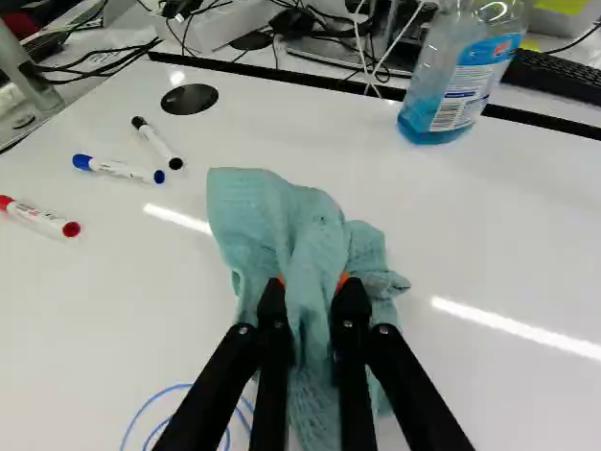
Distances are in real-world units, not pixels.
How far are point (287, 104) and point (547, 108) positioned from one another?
409 mm

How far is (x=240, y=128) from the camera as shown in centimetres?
33.5

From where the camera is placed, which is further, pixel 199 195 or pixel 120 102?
pixel 120 102

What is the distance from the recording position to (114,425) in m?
0.154

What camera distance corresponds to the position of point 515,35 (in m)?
0.211

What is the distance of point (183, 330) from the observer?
0.187 meters

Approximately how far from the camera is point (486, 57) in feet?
0.719

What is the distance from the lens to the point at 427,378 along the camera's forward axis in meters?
0.093

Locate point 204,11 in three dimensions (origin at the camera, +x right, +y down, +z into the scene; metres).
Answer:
(-0.182, -0.407, 0.450)

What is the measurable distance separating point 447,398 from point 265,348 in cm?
14.4

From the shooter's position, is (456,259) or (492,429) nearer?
(492,429)

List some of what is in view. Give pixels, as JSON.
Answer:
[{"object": "bunched towel", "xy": [274, 220]}]

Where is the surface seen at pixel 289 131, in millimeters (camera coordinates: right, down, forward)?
(-14, -131, 327)

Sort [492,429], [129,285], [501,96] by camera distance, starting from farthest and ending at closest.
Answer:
[501,96], [129,285], [492,429]

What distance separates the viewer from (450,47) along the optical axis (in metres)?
0.221

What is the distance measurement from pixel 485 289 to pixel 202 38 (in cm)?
58.5

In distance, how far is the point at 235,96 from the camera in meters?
0.382

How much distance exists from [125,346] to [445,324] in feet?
0.849
